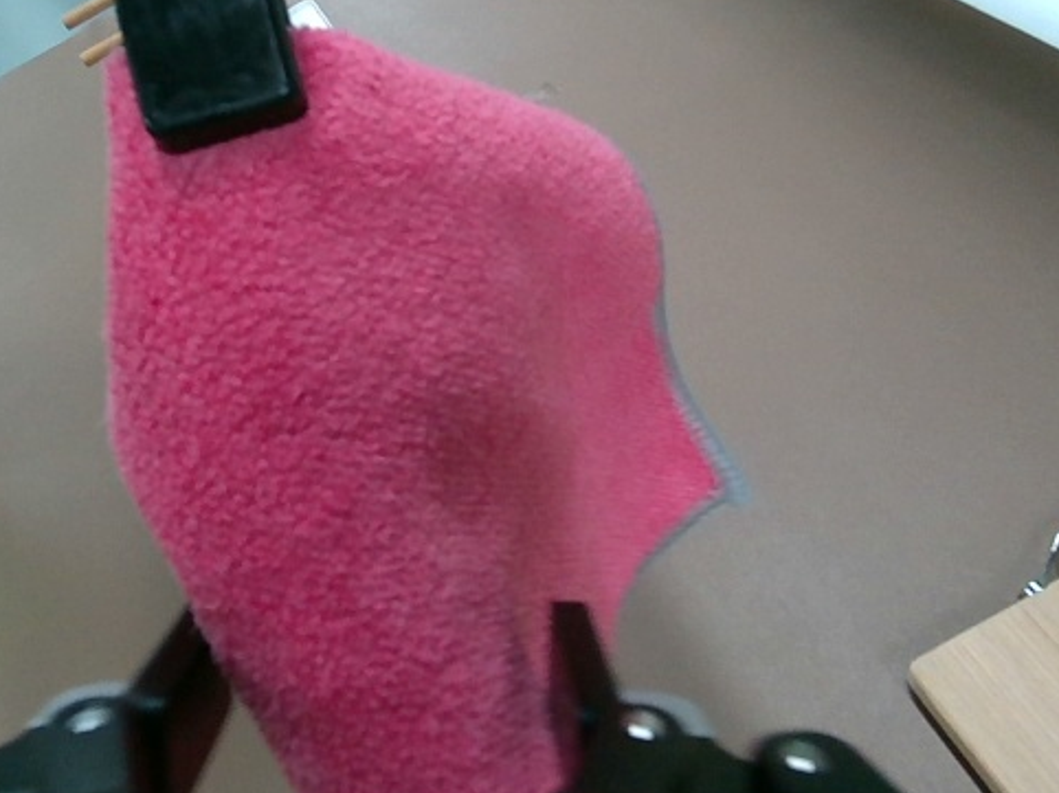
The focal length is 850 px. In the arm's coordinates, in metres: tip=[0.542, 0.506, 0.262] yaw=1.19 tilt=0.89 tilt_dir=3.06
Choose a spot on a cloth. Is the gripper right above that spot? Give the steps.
Cloth: at (378, 394)
Spot straight below the gripper: (393, 640)
Gap right in the picture ≈ 0.021 m
Gap up in the picture ≈ 0.014 m
Picture right, in the arm's axes = (cos(yaw), sin(yaw)) = (cos(1.19), sin(1.19)) = (0.372, 0.928)
Picture up, in the arm's axes = (-sin(yaw), cos(yaw)) = (-0.928, 0.372)
Move = gap right × picture right + gap up × picture up = 0.021 × (0.372, 0.928) + 0.014 × (-0.928, 0.372) = (-0.005, 0.025) m
Goal = tip + move = (0.542, 0.506) + (-0.005, 0.025) = (0.537, 0.531) m
Length of the move = √((-0.005)² + 0.025²) = 0.025 m
Lined up (within 0.02 m)? 0.025 ≥ 0.02, so no
